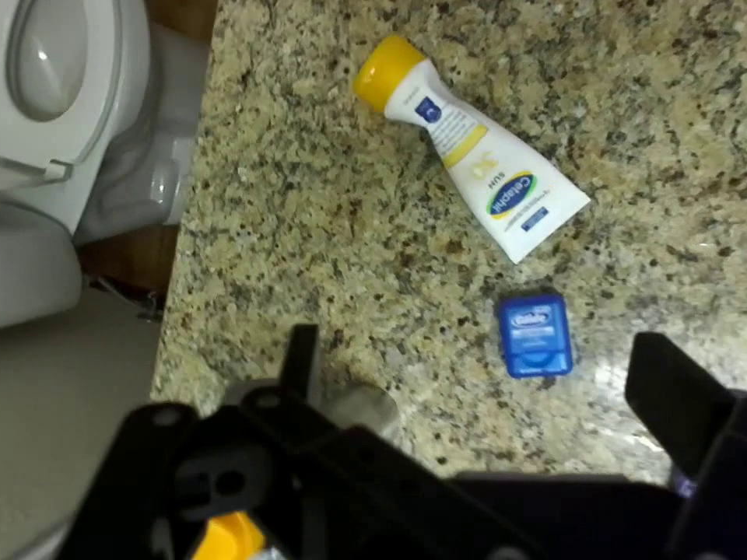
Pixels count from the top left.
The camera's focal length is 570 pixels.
Operator: To hold on to the blue box at column 531, row 313 for as long as possible while panning, which way should the camera go, right or left?
Robot: right
Operator: Sweeping your eyes across from the left edge, would the blue box at column 531, row 313 be seen after or before the midpoint?
Robot: after
